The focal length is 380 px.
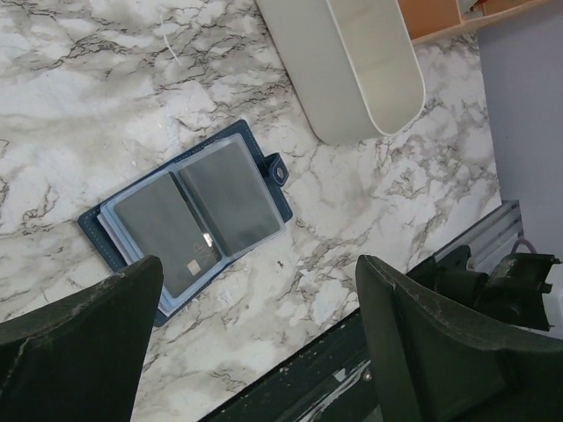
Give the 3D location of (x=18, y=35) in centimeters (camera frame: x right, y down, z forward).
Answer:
(-16.9, -11.3, 24.2)

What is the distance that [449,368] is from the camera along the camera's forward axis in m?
0.072

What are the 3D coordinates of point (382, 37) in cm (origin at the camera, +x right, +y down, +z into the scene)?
(10.4, -17.9, 39.4)

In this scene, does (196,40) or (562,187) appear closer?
(196,40)

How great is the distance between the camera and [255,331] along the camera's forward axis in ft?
1.164

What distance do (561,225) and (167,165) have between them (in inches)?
27.99

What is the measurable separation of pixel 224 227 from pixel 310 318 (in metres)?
0.149

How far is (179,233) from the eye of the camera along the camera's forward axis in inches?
11.66

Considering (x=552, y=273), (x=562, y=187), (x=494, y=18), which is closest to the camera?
(x=552, y=273)

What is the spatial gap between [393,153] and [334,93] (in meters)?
0.175

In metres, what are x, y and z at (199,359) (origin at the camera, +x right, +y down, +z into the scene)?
(-0.070, 0.125, 0.319)

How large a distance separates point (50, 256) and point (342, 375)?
1.060ft

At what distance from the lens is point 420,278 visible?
52.0cm

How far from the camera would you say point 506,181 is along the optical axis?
728 millimetres

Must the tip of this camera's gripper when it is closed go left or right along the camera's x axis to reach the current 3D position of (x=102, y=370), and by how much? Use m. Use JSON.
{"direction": "left", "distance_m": 0.038}

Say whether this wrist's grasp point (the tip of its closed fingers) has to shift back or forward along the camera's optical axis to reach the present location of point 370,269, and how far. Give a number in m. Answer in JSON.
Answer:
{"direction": "back", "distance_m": 0.020}

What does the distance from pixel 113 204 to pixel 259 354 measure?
0.634ft

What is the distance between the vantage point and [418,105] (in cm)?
39.3

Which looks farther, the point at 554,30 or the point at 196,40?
the point at 554,30

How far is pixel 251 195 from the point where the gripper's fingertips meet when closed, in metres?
0.172

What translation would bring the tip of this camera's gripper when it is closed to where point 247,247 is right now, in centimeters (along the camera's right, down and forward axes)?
(-2.1, 1.1, 18.1)

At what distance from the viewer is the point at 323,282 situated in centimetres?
41.2

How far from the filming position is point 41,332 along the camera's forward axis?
0.074 meters

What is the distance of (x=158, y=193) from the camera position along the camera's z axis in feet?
0.938

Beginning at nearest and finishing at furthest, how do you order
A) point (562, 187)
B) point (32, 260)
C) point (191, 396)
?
point (32, 260), point (191, 396), point (562, 187)

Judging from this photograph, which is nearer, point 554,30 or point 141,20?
point 141,20

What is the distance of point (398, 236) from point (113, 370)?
1.455 feet
